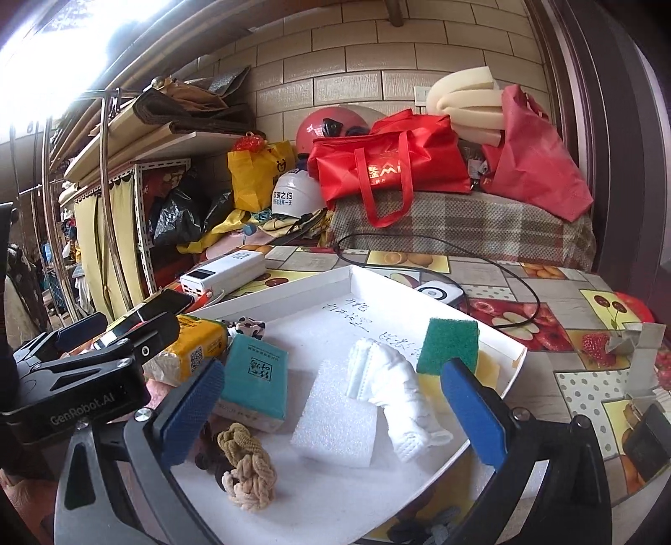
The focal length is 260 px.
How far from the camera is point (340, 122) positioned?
654 mm

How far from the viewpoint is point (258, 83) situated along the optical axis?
2.772ft

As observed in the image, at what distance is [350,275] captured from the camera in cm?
34.6

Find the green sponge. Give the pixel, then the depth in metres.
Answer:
(448, 345), 0.165 metres

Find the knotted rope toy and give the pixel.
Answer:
[248, 471]

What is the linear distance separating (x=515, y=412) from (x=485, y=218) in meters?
0.58

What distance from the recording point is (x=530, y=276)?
37.0 centimetres

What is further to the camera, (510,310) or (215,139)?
(215,139)

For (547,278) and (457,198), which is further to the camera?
(457,198)

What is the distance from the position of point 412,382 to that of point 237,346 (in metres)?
0.12

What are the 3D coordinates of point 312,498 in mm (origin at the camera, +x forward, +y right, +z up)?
(115, -12, -128)

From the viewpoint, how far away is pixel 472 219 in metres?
0.53

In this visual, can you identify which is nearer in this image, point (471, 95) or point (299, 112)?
point (471, 95)

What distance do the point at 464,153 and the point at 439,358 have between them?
2.359 feet

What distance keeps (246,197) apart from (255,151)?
161 mm

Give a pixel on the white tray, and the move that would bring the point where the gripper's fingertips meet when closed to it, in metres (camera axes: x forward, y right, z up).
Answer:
(513,364), offset (0.044, 0.153, -0.032)

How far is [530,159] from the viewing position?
0.41 m

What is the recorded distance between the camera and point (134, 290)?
846 mm

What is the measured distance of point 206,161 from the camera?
1.01 metres

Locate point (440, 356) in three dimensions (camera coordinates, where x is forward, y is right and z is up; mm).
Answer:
(159, 72, -49)
